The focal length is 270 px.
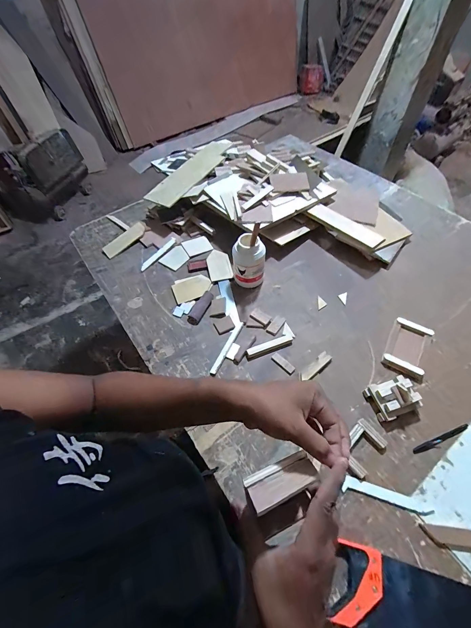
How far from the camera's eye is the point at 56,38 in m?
1.748

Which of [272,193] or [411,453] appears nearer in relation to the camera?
[411,453]

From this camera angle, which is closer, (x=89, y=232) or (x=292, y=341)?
(x=292, y=341)

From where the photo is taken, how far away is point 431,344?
0.726 metres

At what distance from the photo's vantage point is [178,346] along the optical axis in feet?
2.493

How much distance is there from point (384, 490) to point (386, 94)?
1.792 m

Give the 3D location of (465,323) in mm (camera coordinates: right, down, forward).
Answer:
(641, 27, 748)

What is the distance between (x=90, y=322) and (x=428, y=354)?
1.810m

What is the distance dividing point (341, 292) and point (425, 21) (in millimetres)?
1328

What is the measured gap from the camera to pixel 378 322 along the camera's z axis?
2.463 ft

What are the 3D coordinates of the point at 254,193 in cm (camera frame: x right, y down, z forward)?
(6.3, -40.3, 89.5)

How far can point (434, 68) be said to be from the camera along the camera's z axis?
4.064 feet

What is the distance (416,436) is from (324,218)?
2.272 ft

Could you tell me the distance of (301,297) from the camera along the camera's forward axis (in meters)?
0.828

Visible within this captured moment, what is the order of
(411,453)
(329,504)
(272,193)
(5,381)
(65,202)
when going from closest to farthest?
(329,504)
(5,381)
(411,453)
(272,193)
(65,202)

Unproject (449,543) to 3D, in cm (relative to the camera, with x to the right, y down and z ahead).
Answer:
(39.8, 42.7, 49.9)

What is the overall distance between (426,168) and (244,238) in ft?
5.285

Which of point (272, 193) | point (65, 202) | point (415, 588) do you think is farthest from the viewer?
point (65, 202)

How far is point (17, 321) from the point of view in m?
1.757

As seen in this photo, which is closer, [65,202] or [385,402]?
[385,402]

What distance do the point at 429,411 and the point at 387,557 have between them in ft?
1.035

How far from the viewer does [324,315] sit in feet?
2.574

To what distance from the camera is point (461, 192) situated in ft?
6.999
